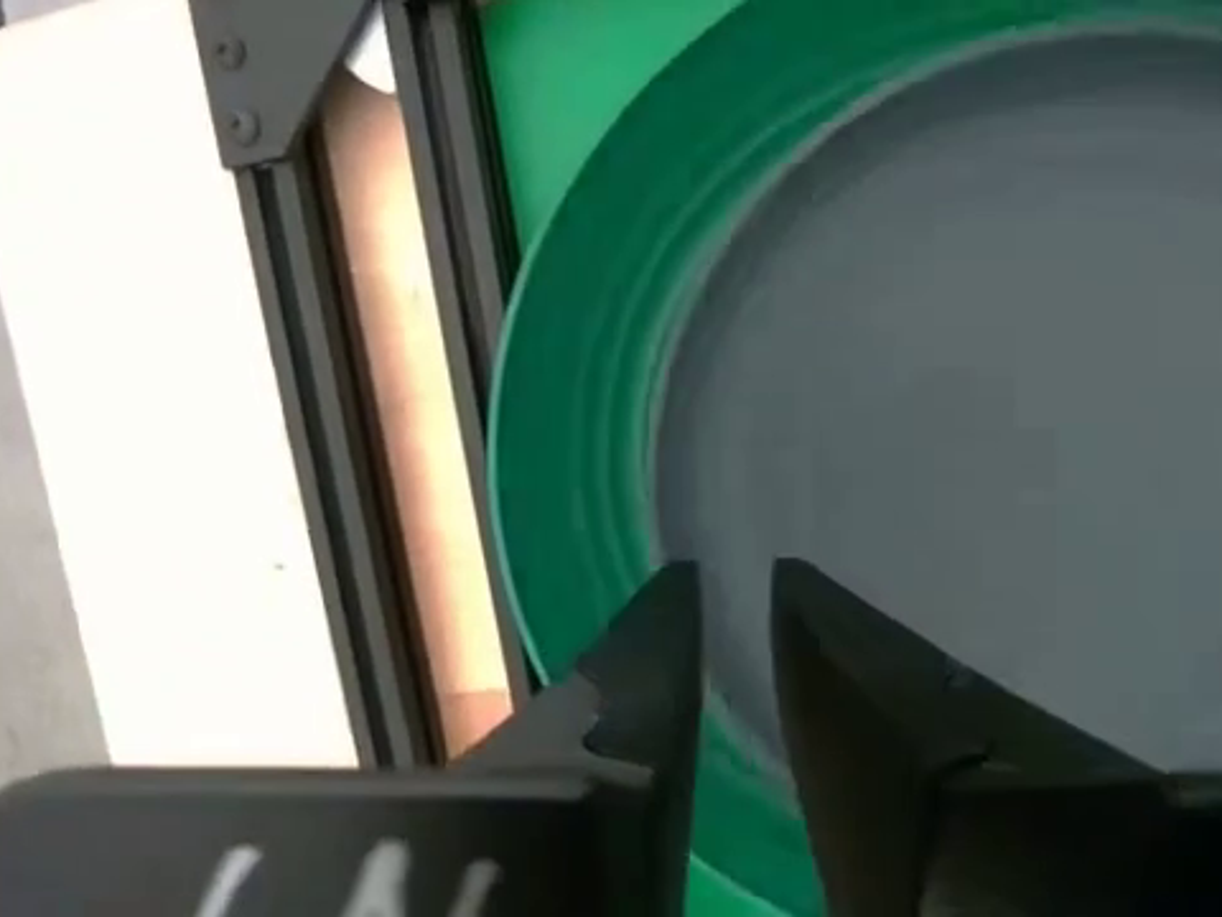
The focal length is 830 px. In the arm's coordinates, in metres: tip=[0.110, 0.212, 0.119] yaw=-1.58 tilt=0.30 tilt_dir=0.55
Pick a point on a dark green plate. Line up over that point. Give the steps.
Dark green plate: at (793, 59)
Where the gripper would land: (766, 501)
Error right in the image ≈ 0.006 m
Error up in the image ≈ 0.105 m
Image right, in the arm's axes = (cos(yaw), sin(yaw)) = (cos(-1.58), sin(-1.58)) = (-0.009, -1.000)
Image up, in the arm's axes = (-sin(yaw), cos(yaw)) = (1.000, -0.009)
Move = error right × image right + error up × image up = 0.006 × (-0.009, -1.000) + 0.105 × (1.000, -0.009) = (0.105, -0.007) m
Target = tip + move = (0.110, 0.212) + (0.105, -0.007) = (0.215, 0.205) m
Distance to move = √(0.105² + (-0.007)²) = 0.105 m
Already lined up (within 0.02 m)? 0.105 ≥ 0.02, so no
